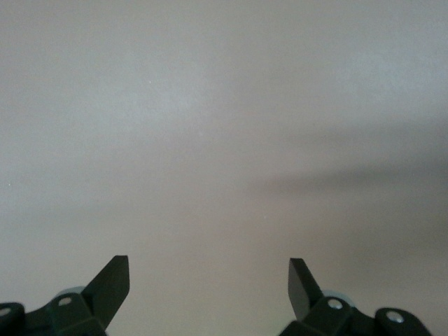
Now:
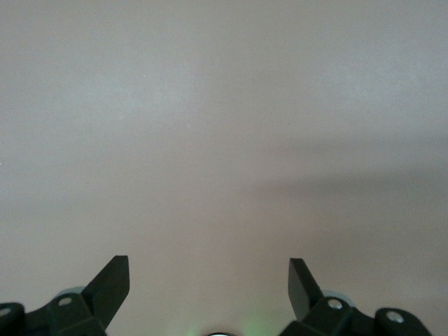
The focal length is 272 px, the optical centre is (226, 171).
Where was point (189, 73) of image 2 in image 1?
[198, 76]
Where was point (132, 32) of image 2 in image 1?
[134, 35]
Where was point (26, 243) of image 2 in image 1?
[39, 265]
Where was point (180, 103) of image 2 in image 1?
[190, 109]
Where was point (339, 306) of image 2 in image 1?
on the gripper
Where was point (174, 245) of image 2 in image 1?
[192, 264]
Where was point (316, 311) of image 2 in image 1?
on the gripper
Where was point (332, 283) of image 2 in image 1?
[371, 303]
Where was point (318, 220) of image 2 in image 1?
[353, 233]
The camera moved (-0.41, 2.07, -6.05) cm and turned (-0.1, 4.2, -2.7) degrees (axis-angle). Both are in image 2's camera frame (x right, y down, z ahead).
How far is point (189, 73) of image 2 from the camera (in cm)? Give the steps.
In image 1: (198, 76)
Lens distortion: small
Without the rotation = (198, 76) rotated by (0.1, -4.2, 2.7) degrees = (182, 73)
Disparity in x = 182 - 189 = -7 px, too small to triangulate
Depth by eye ≈ 56.0 cm
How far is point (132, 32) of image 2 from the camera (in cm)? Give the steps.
In image 1: (134, 35)
Lens distortion: small
Without the rotation = (134, 35) rotated by (0.1, -4.2, 2.7) degrees = (118, 26)
Disparity in x = 118 - 132 = -14 px
Pixels from centre = 118 - 226 = -108 px
Depth = (focal length × move right - pixels from centre × move ahead) / disparity = (272 × (-0.41) - (-108) × (-6.05)) / (-14) = (-111.52 - 653.4) / (-14) = -764.92 / (-14) = 54.6 cm
